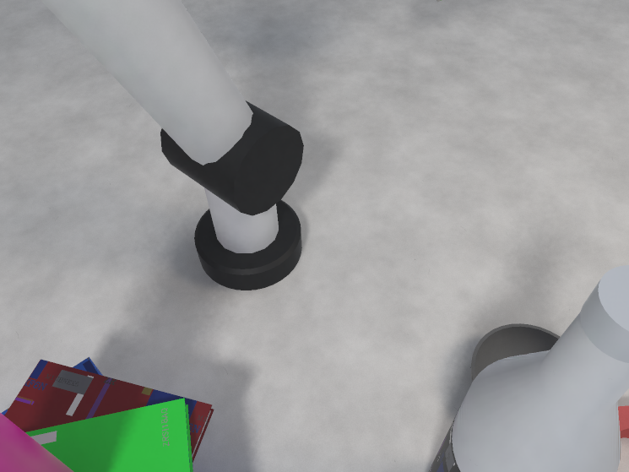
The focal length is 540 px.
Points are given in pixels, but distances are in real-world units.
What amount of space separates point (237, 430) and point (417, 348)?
17.8 cm

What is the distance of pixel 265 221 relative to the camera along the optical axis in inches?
20.23

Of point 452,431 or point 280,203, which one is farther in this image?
point 280,203

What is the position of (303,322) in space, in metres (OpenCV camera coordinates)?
(-0.011, 0.084, 0.524)

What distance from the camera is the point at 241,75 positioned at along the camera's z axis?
78.5 cm

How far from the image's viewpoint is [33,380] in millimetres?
392

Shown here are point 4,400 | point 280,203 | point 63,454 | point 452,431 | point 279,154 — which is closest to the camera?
point 452,431

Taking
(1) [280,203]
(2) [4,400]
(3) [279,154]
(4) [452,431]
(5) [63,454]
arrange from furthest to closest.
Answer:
1. (1) [280,203]
2. (2) [4,400]
3. (3) [279,154]
4. (5) [63,454]
5. (4) [452,431]

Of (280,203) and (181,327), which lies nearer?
(181,327)

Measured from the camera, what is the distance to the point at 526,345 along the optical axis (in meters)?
0.49

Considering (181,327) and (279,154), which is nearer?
(279,154)

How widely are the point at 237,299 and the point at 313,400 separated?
0.429 ft

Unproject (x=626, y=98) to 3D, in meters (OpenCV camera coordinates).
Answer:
(0.423, -0.186, 0.735)

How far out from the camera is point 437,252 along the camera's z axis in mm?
576

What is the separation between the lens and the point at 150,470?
0.34 meters

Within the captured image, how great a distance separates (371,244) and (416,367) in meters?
0.15

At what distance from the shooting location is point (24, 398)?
1.258 feet

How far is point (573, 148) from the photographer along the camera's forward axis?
0.67 metres

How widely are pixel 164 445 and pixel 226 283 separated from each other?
0.21 meters

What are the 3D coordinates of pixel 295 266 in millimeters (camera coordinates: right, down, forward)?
(-20, 31, 561)

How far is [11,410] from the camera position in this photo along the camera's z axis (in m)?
0.38

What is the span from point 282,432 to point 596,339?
32.4 centimetres
